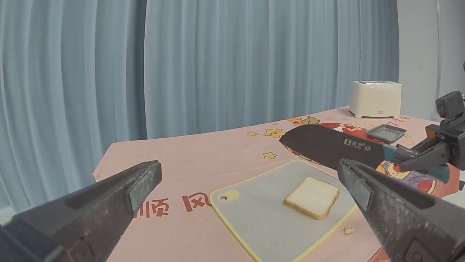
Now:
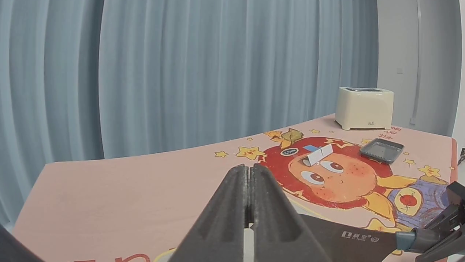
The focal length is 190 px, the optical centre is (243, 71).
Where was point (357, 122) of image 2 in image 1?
[368, 111]
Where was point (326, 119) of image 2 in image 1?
[341, 109]
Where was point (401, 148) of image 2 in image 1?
[404, 132]
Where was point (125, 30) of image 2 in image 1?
[165, 35]
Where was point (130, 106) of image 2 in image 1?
[170, 100]
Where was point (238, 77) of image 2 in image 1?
[263, 73]
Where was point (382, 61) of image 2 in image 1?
[403, 56]
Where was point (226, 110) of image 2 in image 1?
[253, 103]
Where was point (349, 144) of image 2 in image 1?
[358, 128]
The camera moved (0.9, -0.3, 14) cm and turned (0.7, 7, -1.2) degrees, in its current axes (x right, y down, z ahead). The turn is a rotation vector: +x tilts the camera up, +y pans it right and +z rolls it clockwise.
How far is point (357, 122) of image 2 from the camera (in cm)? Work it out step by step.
Same point in image 1: (368, 111)
Lens distortion: too large to triangulate
Depth ≈ 67.7 cm
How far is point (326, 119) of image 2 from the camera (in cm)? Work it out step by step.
Same point in image 1: (341, 109)
Lens distortion: too large to triangulate
Depth ≈ 83.7 cm
